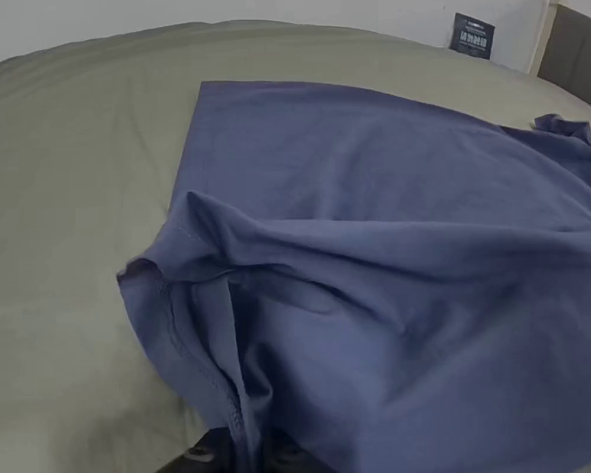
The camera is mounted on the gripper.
<question>Range to the point at (404, 213)?
A: 13.0 inches
B: 35.0 inches
C: 7.9 inches
D: 21.3 inches</question>
<answer>C</answer>
<question>Which object lies further away from the lens, the point at (478, 69) or the point at (123, 229)?
A: the point at (478, 69)
B: the point at (123, 229)</question>
<answer>A</answer>
<question>How far into the scene is the point at (339, 110), counting from the camera?
A: 7.3 inches
B: 18.0 inches
C: 4.7 inches
D: 11.5 inches</question>
<answer>D</answer>
<question>The point at (207, 5) or the point at (420, 328): which one is farther away from the camera?
A: the point at (420, 328)
B: the point at (207, 5)</question>
<answer>B</answer>
<question>Need depth of the point at (193, 387) from the camera.
A: 2.2 inches
B: 4.2 inches
C: 8.0 inches</question>
<answer>B</answer>
<question>How far are the point at (404, 213) and the point at (478, 69) from each other?
A: 26.9 inches
B: 14.1 inches
C: 51.4 inches
D: 97.9 inches</question>
<answer>A</answer>
<question>Now find how far the point at (207, 5) is from the point at (339, 110).
A: 28.2 inches
B: 51.1 inches</question>
<answer>A</answer>
